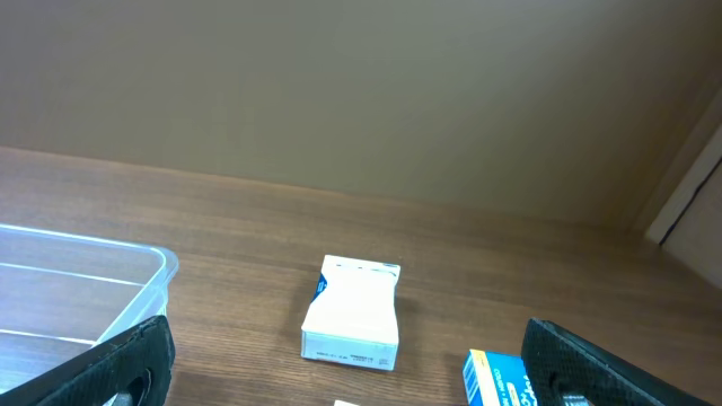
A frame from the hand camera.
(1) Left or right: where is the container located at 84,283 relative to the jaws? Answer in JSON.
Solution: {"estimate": "left"}
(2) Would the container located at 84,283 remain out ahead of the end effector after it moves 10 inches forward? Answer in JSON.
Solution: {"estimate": false}
